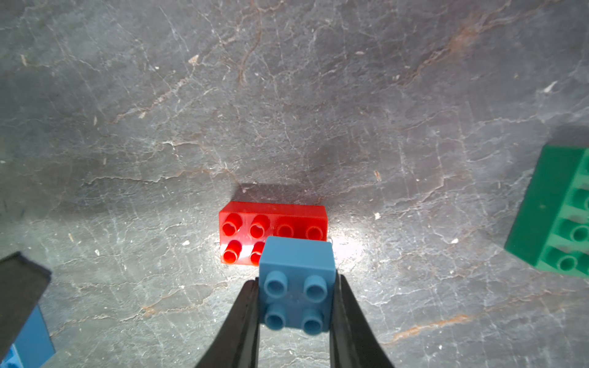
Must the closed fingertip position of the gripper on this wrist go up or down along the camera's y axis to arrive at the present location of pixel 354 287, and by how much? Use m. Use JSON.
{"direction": "down", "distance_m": 0.022}

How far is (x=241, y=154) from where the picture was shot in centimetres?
13.3

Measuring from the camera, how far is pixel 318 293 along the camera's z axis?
85mm

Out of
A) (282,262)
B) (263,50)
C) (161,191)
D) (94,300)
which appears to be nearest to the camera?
(282,262)

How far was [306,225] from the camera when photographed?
12.0cm

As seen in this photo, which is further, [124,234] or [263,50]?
[124,234]

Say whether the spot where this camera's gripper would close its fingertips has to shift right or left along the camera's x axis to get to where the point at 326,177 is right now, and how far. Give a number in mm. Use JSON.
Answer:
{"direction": "right", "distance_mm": 23}

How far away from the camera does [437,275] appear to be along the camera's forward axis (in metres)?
0.140

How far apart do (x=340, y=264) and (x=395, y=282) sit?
4.0 cm

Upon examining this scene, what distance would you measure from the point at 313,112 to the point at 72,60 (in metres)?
0.154

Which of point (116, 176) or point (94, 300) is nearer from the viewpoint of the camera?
point (116, 176)

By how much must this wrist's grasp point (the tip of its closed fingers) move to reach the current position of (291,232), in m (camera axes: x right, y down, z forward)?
(0.000, -0.021, 0.024)

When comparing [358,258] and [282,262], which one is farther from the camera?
[358,258]

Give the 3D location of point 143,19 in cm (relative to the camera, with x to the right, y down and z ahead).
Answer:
(-8.7, -8.8, 12.2)

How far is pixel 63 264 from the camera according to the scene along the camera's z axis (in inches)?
6.20

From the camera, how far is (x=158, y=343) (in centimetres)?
16.5

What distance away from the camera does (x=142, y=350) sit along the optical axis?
16.8 centimetres

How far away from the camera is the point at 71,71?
0.427 ft

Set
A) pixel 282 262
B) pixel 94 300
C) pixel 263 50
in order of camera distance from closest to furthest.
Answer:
pixel 282 262
pixel 263 50
pixel 94 300

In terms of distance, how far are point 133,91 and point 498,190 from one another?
0.772ft

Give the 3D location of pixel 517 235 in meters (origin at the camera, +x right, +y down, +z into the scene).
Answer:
(0.140, 0.033, 0.127)

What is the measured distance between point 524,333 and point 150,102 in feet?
0.959

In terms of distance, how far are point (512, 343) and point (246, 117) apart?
23.5 cm

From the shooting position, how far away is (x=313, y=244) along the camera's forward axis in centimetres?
9.9

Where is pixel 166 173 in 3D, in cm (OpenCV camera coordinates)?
(-8.3, -0.3, 13.9)

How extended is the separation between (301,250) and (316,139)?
0.212 feet

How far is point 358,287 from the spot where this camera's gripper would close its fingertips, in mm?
72
